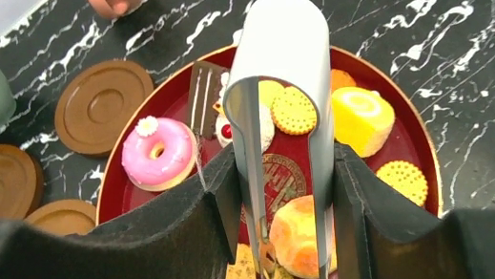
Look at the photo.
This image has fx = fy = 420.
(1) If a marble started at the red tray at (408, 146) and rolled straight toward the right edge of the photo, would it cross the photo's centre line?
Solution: no
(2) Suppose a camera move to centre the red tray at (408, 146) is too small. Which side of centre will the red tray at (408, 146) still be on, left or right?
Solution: right
